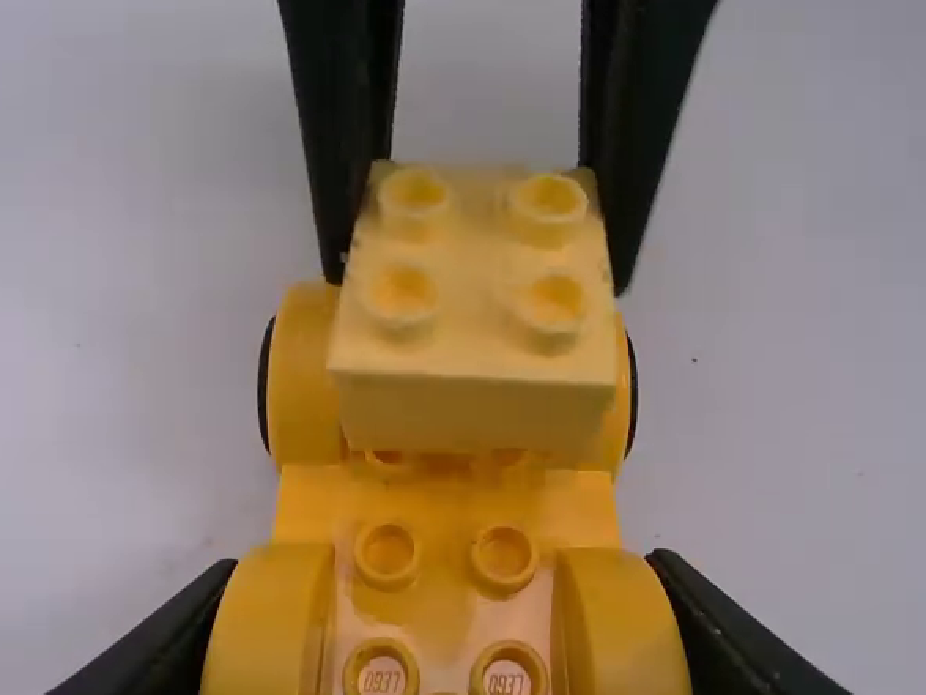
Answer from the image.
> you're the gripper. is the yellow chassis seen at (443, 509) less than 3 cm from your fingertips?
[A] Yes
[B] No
[A] Yes
